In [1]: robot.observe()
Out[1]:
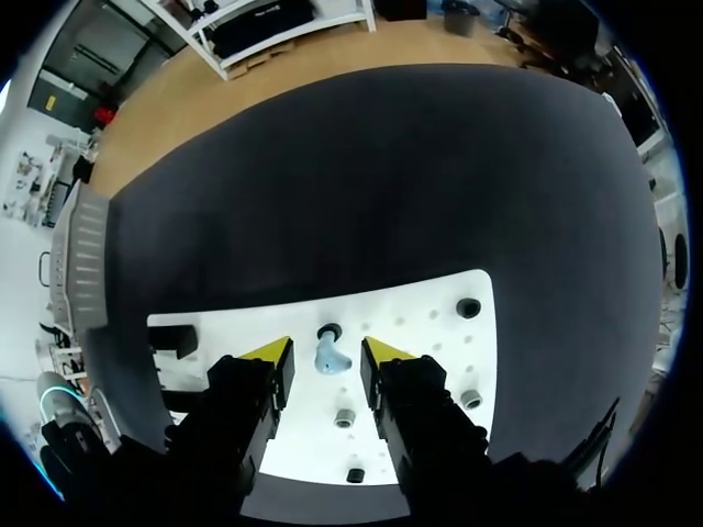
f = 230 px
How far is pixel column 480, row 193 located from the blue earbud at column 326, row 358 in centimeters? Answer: 13.4 centimeters.
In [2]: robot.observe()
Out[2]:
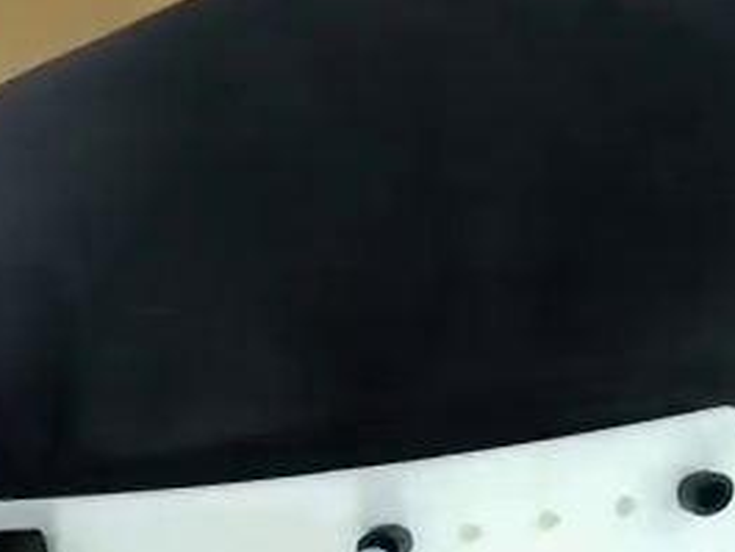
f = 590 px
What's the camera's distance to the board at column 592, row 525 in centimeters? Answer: 12.6 centimeters.
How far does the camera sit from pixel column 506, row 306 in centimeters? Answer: 15.1 centimeters.
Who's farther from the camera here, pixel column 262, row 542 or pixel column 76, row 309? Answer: Pixel column 76, row 309.
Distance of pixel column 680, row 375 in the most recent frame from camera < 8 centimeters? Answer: No.
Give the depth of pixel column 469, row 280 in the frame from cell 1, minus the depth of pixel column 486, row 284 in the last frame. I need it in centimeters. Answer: -3.5 centimeters.
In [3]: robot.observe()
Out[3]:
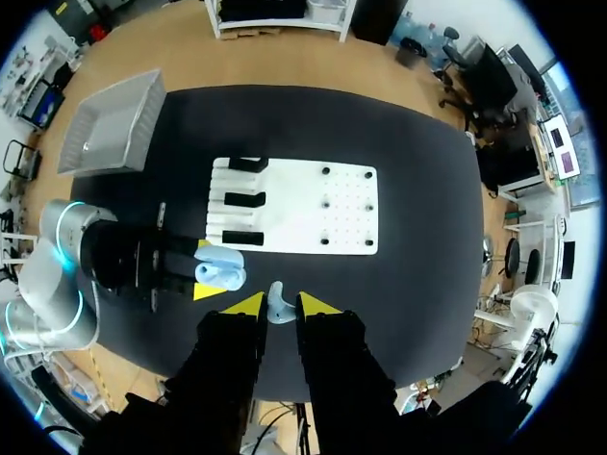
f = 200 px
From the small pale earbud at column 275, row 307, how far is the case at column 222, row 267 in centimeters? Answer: 10.7 centimeters.
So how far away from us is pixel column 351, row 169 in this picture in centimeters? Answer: 34.9 centimeters.
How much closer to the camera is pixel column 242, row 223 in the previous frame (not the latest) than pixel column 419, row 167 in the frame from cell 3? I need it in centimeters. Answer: 19.8 centimeters.
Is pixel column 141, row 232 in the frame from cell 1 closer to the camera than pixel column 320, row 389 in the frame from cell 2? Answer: No.
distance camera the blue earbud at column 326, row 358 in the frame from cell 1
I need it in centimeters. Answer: 10.1 centimeters.
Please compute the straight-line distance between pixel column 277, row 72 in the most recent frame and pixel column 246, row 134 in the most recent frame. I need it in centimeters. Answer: 122.4 centimeters.
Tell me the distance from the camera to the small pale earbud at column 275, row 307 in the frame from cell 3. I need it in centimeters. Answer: 9.6 centimeters.
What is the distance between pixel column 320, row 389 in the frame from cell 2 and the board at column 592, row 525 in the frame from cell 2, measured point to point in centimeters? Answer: 7.9 centimeters.
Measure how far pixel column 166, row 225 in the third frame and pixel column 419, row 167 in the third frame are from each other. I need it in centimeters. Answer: 51.8 centimeters.
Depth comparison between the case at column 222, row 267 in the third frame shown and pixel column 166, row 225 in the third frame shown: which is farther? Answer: Pixel column 166, row 225 in the third frame shown.
